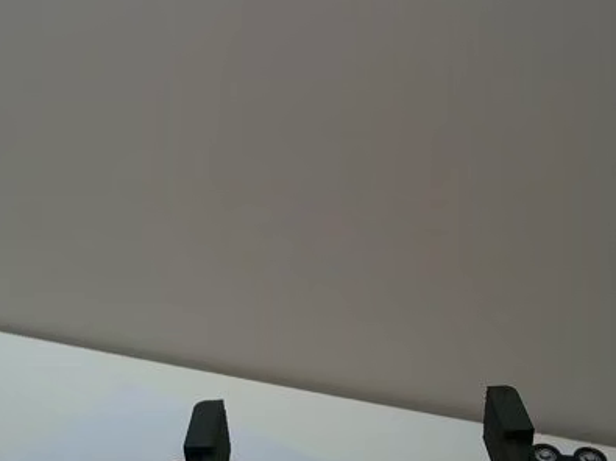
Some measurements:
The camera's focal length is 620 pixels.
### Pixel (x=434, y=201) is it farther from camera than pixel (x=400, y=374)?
no

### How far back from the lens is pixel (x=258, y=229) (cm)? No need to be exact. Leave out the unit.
43

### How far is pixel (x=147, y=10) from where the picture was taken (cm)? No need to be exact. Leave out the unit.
39

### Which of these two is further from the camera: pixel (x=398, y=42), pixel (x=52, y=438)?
pixel (x=52, y=438)

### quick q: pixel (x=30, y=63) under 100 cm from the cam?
yes

